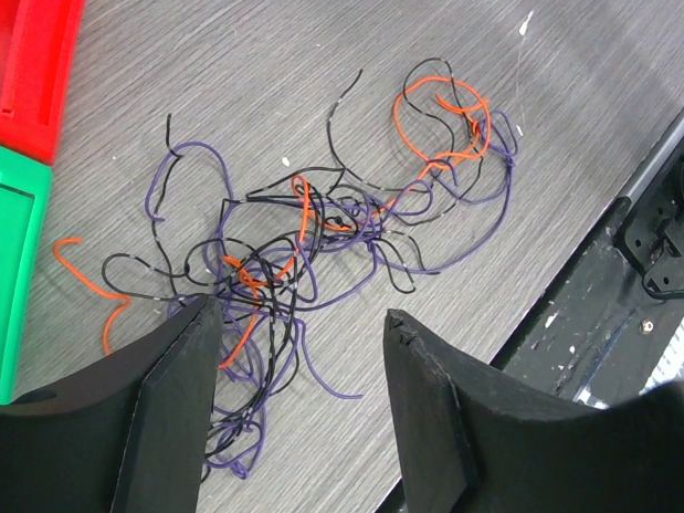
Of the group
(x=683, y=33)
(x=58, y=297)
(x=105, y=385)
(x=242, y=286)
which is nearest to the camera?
(x=105, y=385)

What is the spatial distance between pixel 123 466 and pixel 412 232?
0.863ft

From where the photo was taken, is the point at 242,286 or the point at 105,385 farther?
the point at 242,286

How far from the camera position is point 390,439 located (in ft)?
0.968

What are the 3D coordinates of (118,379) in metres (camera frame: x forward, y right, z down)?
(0.078, -0.038, 0.021)

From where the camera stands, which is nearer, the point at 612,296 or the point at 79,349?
the point at 79,349

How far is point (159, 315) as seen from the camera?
0.250 m

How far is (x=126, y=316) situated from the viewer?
243mm

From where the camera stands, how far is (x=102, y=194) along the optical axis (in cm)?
24.5

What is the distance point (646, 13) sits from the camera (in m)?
0.440

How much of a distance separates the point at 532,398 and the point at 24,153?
0.218 m

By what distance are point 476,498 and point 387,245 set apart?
0.243 meters

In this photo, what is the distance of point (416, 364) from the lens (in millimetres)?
103

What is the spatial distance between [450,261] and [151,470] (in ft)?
0.884

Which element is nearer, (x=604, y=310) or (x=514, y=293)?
(x=514, y=293)

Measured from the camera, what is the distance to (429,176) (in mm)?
328

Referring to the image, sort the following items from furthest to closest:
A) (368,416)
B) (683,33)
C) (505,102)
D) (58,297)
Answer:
(683,33) → (505,102) → (368,416) → (58,297)

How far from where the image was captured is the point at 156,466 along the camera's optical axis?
3.33 inches

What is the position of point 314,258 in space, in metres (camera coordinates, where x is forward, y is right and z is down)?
(0.286, -0.017, 0.001)

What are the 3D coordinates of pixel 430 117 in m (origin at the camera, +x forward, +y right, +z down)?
(0.334, 0.060, -0.096)

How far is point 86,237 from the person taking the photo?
0.240 meters

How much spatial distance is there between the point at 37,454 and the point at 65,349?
0.687 feet

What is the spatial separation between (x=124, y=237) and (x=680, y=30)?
0.515 m
